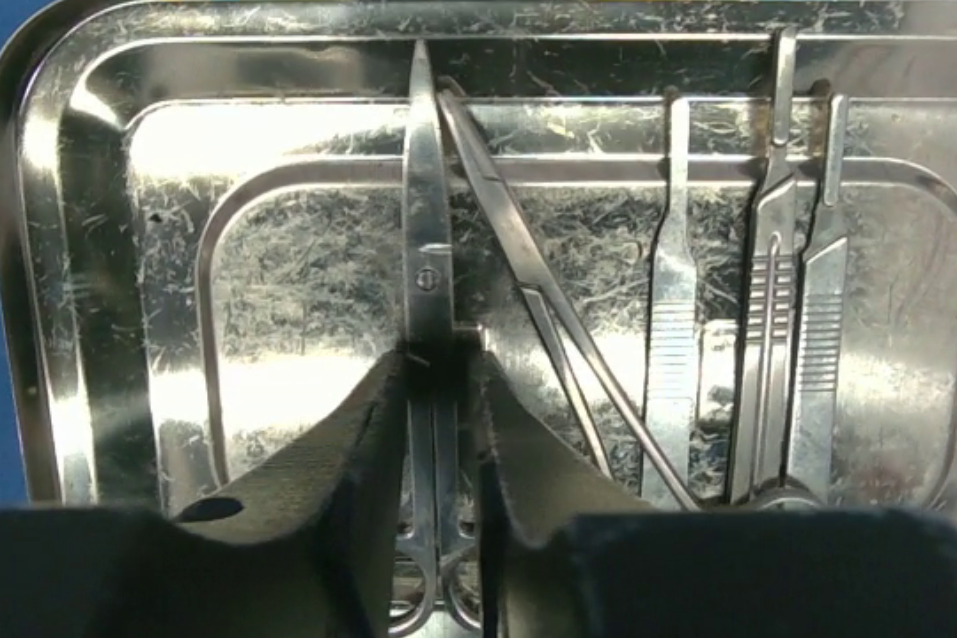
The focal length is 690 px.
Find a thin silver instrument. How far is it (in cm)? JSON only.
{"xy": [826, 252], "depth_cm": 14.8}
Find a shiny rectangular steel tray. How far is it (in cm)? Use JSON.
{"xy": [192, 140], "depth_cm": 14.3}
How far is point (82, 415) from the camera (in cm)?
15.3
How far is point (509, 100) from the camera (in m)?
0.142
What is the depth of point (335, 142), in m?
0.143
